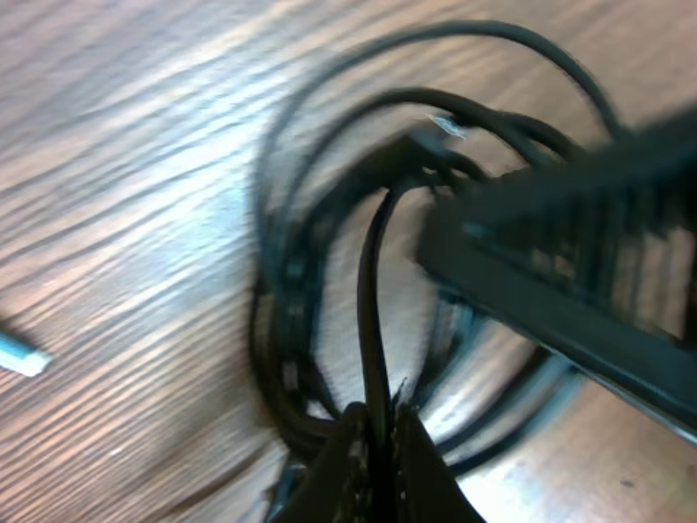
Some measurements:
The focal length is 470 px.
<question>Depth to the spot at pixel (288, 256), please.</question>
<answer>0.203 meters.</answer>
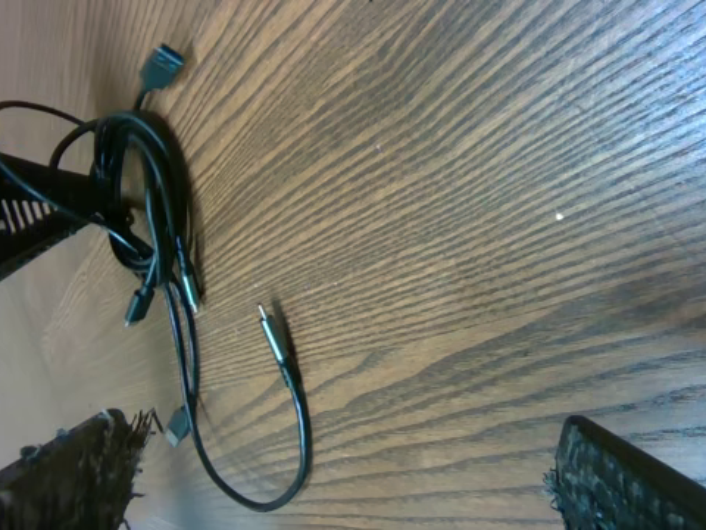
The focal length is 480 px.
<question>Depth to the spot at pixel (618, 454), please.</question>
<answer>0.076 meters.</answer>
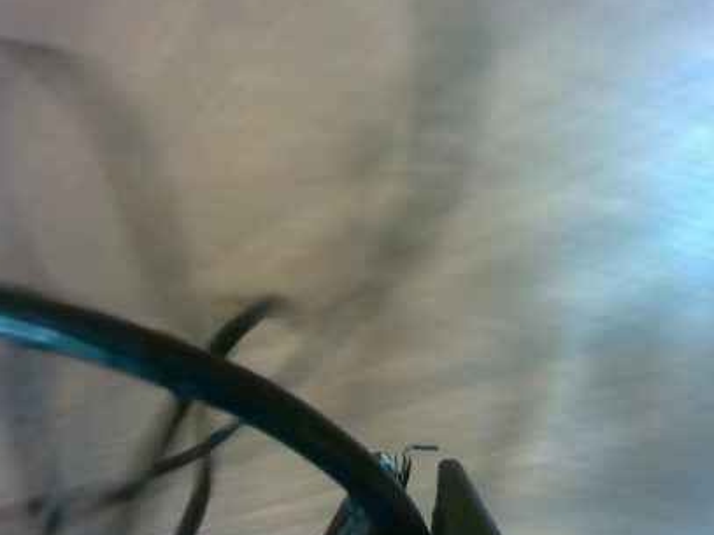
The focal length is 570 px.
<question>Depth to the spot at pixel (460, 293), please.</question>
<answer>0.185 meters.</answer>
